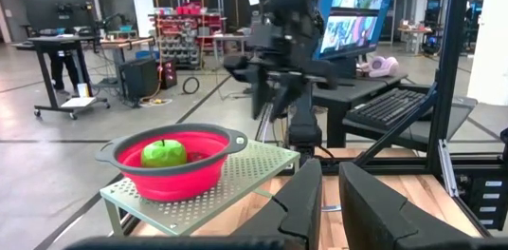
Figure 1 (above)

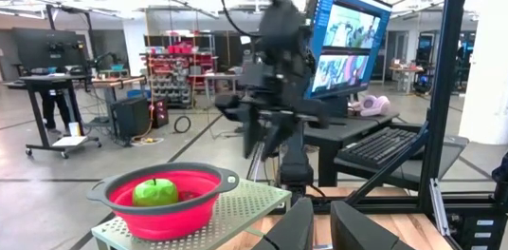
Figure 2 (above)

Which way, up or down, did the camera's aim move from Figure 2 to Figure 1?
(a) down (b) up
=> a
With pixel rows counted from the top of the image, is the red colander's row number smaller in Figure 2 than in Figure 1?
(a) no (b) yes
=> a
